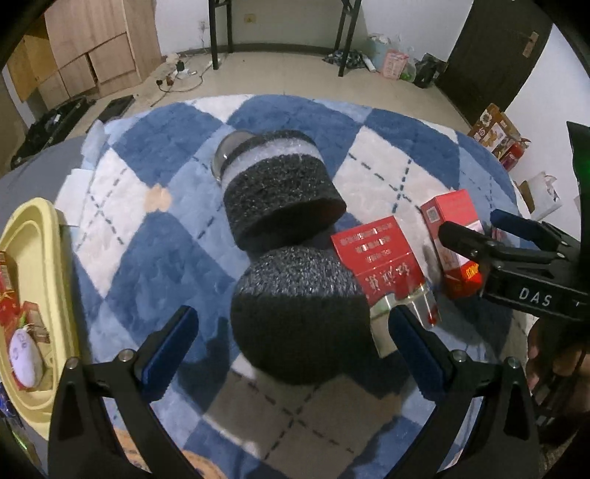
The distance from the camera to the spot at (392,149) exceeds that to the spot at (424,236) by 3.0 centimeters.
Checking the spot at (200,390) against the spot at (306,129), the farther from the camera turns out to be the spot at (306,129).
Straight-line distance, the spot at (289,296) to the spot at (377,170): 15.5 centimeters.
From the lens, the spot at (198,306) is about 14.8 centimeters away.
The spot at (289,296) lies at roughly 10.3 centimeters from the camera.
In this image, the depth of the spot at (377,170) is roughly 19.5 centimeters.
